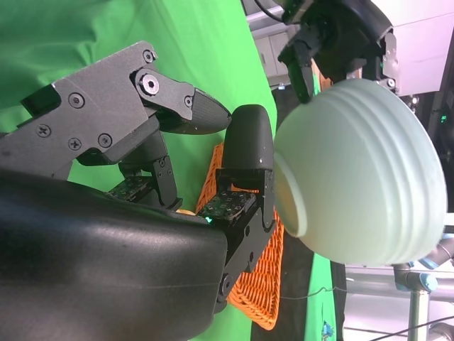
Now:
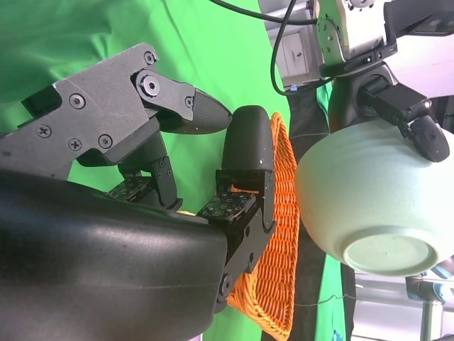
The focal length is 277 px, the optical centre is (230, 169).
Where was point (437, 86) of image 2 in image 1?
[421, 82]
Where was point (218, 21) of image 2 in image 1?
[202, 25]
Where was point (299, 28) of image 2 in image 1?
[286, 28]
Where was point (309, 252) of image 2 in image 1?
[298, 247]
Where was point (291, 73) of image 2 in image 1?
[280, 72]
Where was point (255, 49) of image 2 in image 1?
[239, 50]
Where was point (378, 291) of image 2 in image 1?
[368, 284]
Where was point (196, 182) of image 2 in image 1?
[182, 180]
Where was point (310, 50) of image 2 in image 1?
hidden
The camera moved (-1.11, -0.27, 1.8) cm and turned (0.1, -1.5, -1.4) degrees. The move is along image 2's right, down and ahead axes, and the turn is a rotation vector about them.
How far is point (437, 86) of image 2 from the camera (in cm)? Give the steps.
In image 1: (421, 82)
Lens distortion: small
Without the rotation = (421, 82) rotated by (-0.1, 1.5, 1.4) degrees = (434, 86)
Parallax in x = 434 − 437 = -3 px, too small to triangulate
Depth by eye ≈ 222.0 cm
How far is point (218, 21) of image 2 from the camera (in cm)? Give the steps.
In image 1: (202, 25)
Lens distortion: small
Without the rotation = (202, 25) rotated by (-0.1, 1.5, 1.4) degrees = (213, 25)
Parallax in x = 213 − 218 = -5 px, too small to triangulate
Depth by eye ≈ 44.7 cm
